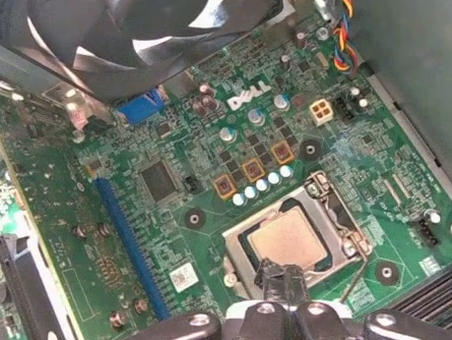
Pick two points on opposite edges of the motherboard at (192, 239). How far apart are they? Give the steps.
Actual span: about 19.3 cm
Opposite edges: (52, 272), (438, 182)
Span in the image = sqrt((438 - 52)^2 + (272 - 182)^2) = 396 px
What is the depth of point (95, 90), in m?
0.17
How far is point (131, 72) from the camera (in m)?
0.18
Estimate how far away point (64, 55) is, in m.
0.15
